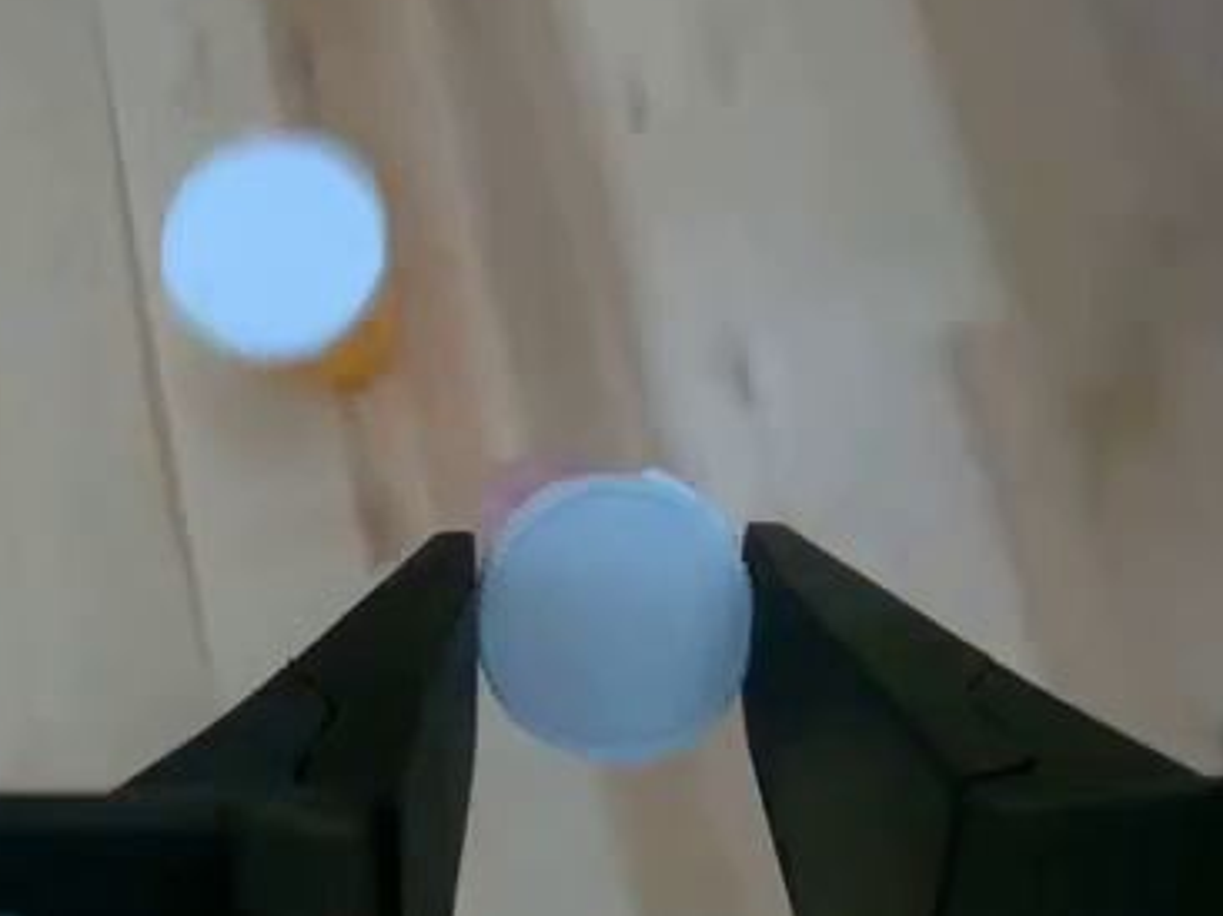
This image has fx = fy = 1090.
Looking at the picture, what's the actual width of the white cap at (275, 208)? -> 4.5 centimeters.
